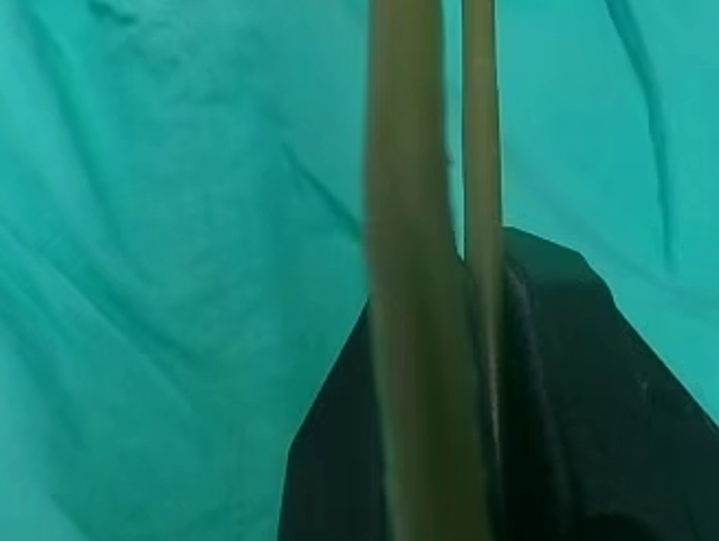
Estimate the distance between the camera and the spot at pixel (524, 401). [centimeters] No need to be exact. 7cm
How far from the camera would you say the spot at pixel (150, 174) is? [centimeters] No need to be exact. 18cm
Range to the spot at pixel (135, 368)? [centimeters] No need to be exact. 16cm
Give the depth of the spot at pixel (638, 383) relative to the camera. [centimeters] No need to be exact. 7cm
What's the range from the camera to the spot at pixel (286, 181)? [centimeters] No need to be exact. 17cm
